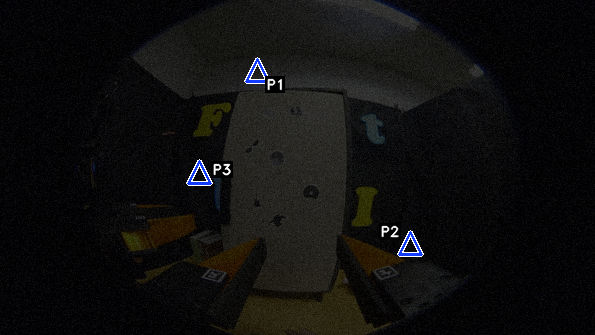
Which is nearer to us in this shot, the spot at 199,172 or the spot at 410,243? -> spot at 410,243
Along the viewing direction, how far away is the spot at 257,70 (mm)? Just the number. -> 1001
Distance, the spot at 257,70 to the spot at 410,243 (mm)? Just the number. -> 1787
